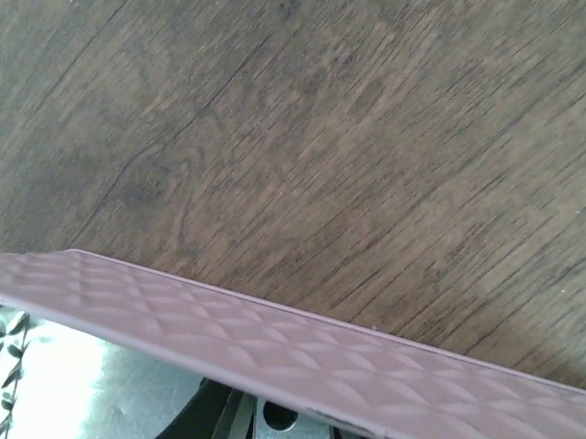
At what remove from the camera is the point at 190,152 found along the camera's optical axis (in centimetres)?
11.8

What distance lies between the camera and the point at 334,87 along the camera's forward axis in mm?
107

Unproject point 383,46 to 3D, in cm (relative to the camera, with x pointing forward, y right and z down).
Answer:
(10.4, 2.3, -4.4)

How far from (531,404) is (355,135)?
0.227 ft

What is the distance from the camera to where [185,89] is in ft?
0.393

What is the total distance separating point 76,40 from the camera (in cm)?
13.3

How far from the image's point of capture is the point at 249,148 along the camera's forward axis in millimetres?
113

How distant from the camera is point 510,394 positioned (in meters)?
0.076

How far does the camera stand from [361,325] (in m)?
0.102

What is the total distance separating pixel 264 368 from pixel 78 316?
34mm

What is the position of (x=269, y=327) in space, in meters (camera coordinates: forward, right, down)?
(0.087, -0.005, 0.023)

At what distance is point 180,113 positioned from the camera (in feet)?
0.394

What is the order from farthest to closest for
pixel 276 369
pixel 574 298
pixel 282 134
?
pixel 282 134 > pixel 574 298 > pixel 276 369

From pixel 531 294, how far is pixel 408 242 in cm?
2.9

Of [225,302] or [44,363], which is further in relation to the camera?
[44,363]

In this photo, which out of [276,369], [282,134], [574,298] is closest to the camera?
[276,369]

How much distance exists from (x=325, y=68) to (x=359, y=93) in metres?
0.012

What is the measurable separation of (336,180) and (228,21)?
0.057 meters

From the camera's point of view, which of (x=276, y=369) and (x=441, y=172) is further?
(x=441, y=172)

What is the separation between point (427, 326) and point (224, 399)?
0.053 m

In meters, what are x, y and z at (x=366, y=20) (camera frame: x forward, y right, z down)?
(0.106, 0.019, -0.052)

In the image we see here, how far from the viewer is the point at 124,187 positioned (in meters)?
0.124

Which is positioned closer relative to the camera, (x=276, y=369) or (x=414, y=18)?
(x=276, y=369)
